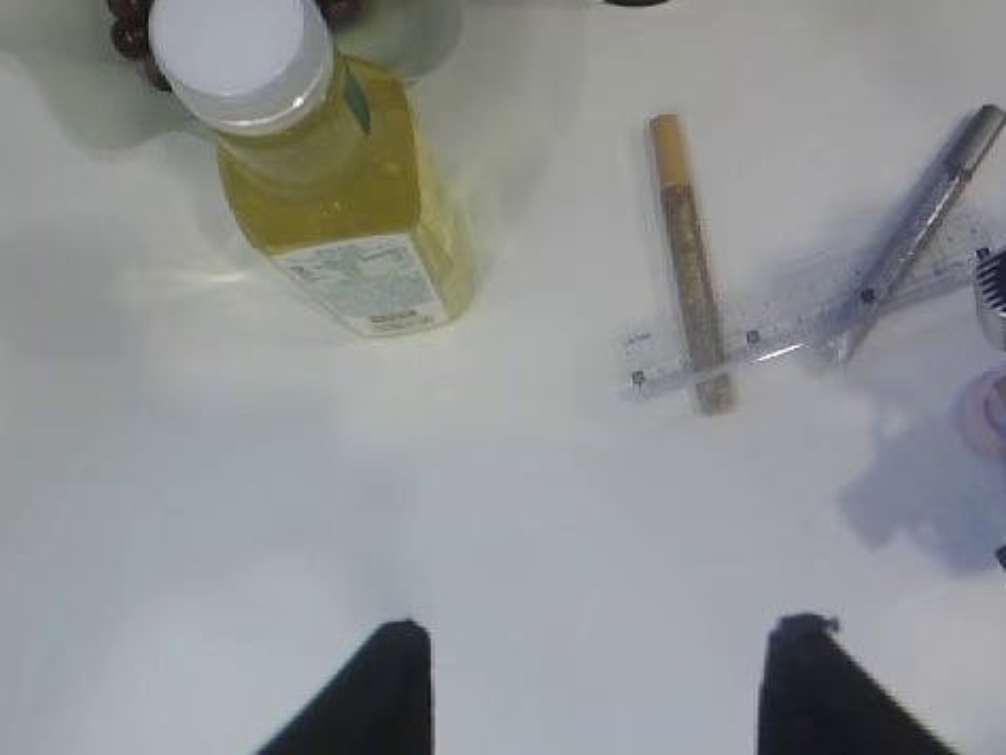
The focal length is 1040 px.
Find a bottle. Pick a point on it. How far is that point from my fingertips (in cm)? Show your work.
Where the fingertips would meet: at (596, 692), depth: about 12.0 cm
Bottle: at (327, 170), depth: about 29.0 cm
Ahead = object depth - fingertip depth = 29.0 - 12.0 = 17.0 cm
Right of the fingertips: about -7.1 cm
Down from the fingertips: about -10.0 cm
Distance = sqrt(ahead^2 + right^2 + down^2) = sqrt(17.0^2 + (-7.1)^2 + (-10.0)^2) = 21.0 cm
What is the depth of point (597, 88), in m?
0.455
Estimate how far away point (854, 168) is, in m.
0.445
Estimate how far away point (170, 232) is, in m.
0.453
